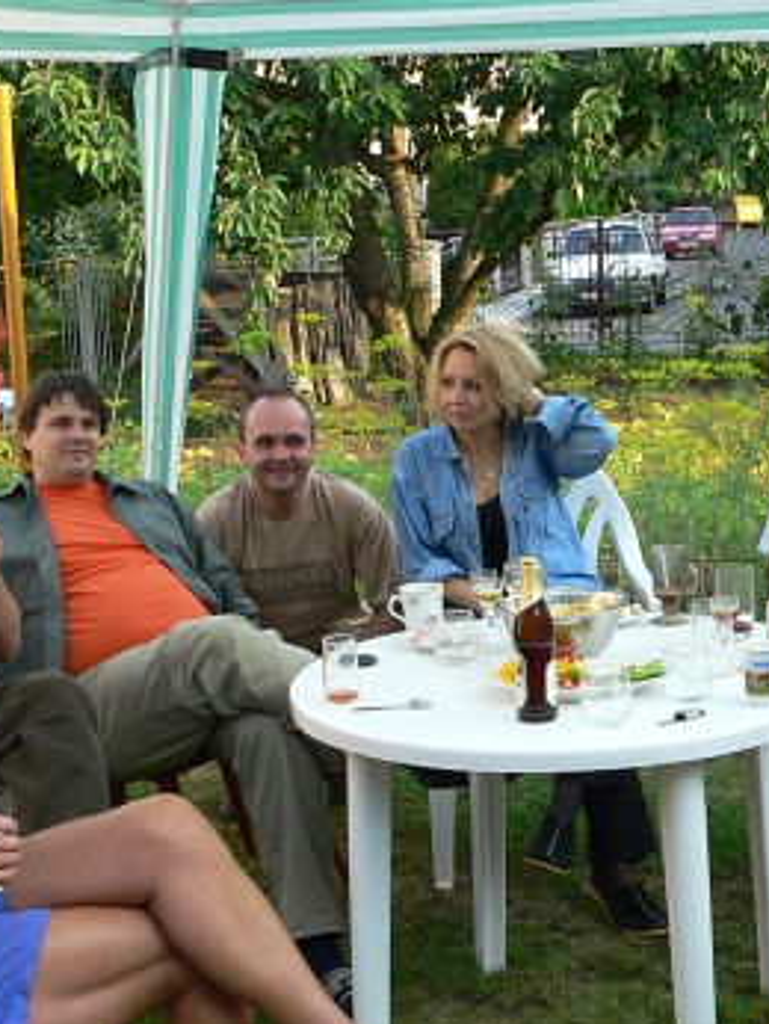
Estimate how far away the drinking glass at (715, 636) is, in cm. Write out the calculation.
Edges: (717, 596), (713, 674)
Actual span: about 15.9 cm
Span in pixels = sqrt((717 - 713)^2 + (674 - 596)^2) = 78 px
Focal length: about 1940 px
Depth = focal length * actual span / span in pixels = 1940 * 15.9 / 78 = 395.5 cm
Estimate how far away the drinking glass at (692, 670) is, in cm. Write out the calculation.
Edges: (688, 643), (688, 704)
Actual span: about 11.5 cm
Span in pixels = 704 - 643 = 61 px
Depth = focal length * actual span / span in pixels = 1940 * 11.5 / 61 = 365.7 cm
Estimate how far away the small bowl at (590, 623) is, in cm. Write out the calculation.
Edges: (548, 604), (625, 604)
Actual span: about 15.4 cm
Span in pixels = 625 - 548 = 77 px
Depth = focal length * actual span / span in pixels = 1940 * 15.4 / 77 = 388.0 cm
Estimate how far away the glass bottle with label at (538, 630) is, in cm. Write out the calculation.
Edges: (532, 557), (536, 723)
Actual span: about 29.9 cm
Span in pixels = sqrt((536 - 532)^2 + (723 - 557)^2) = 166 px
Depth = focal length * actual span / span in pixels = 1940 * 29.9 / 166 = 349.4 cm
